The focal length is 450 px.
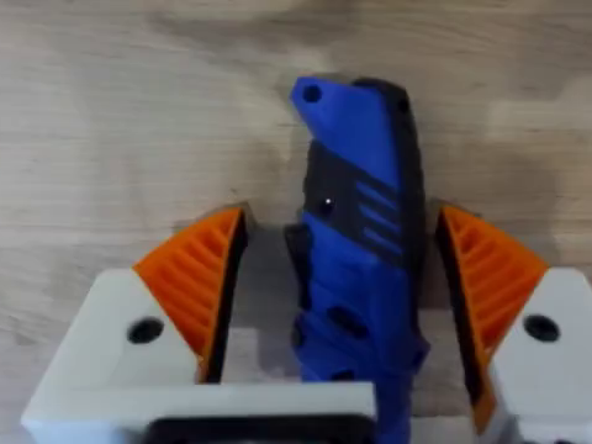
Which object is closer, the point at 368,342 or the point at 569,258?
the point at 368,342

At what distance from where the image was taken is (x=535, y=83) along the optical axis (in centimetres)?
18.2

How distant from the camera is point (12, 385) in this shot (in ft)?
0.737

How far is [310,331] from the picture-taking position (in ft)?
0.590

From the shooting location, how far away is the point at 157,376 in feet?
0.382

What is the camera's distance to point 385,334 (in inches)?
6.35

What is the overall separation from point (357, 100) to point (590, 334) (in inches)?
3.96

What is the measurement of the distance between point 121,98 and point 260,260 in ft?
0.300

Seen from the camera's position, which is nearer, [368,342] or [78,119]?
[368,342]

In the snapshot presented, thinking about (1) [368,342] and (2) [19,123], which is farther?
(2) [19,123]

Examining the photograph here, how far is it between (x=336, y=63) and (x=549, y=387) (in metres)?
0.139

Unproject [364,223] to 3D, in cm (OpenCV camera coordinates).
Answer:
(2.4, 0.1, 15.6)

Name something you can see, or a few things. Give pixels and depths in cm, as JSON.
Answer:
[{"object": "blue-and-black plastic screwdriver", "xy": [357, 234], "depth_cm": 15.7}]

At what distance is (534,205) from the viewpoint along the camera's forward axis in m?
0.193

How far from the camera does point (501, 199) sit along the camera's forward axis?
0.633 ft

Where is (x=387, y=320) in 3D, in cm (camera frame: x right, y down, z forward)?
(3.3, 3.5, 16.0)

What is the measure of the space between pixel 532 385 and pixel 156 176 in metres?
0.164

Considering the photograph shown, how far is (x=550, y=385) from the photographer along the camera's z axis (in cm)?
10.6
